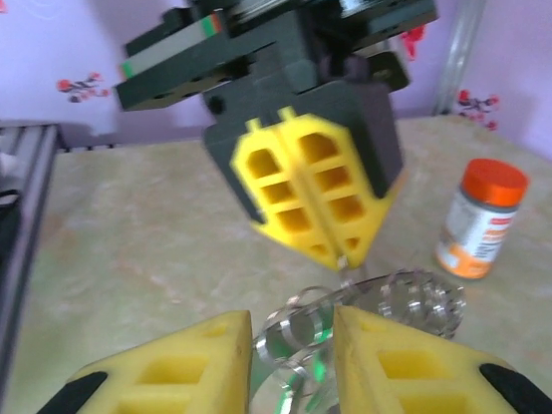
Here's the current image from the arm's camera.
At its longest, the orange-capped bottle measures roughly 11.4 cm.
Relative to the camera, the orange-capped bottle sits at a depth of 32.1 cm.
